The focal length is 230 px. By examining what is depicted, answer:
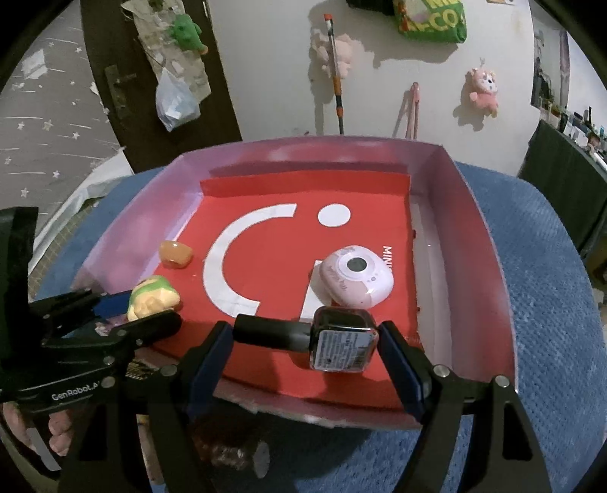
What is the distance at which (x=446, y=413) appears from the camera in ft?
0.16

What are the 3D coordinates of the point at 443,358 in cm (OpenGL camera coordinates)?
(9.4, -6.5, -12.8)

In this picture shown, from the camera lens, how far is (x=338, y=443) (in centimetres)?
10.9

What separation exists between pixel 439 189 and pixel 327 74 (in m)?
1.17

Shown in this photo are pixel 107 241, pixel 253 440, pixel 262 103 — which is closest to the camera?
pixel 253 440

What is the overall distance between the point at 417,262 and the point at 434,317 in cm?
5.2

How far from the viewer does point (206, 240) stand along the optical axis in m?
0.24

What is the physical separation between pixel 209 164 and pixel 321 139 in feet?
0.49

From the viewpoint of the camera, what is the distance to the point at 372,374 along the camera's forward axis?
0.435ft

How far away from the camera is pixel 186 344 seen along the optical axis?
162 mm

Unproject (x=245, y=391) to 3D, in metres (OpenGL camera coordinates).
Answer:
(-0.037, -0.081, -0.128)

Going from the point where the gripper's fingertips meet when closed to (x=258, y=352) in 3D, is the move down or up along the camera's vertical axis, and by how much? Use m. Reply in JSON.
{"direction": "down", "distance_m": 0.027}

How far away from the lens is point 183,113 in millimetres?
744

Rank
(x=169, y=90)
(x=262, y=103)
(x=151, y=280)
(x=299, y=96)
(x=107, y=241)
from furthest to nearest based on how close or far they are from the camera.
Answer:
1. (x=262, y=103)
2. (x=299, y=96)
3. (x=169, y=90)
4. (x=107, y=241)
5. (x=151, y=280)

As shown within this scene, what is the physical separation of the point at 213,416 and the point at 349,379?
0.10 meters

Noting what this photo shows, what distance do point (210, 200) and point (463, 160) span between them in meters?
1.38

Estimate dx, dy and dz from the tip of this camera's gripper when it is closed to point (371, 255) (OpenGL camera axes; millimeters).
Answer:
(48, 42, -35)

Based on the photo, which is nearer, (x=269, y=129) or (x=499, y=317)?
(x=499, y=317)

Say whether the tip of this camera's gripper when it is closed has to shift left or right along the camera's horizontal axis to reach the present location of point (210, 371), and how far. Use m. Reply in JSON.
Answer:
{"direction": "left", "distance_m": 0.039}

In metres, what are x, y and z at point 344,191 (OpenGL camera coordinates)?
(0.044, 0.079, -0.245)

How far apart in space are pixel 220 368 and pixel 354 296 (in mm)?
93

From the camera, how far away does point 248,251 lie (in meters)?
0.22

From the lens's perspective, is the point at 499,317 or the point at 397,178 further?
the point at 397,178

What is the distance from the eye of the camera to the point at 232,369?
0.15 m

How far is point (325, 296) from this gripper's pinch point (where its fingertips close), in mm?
50

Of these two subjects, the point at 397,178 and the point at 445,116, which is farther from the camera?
the point at 445,116

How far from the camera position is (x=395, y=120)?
1.00 metres
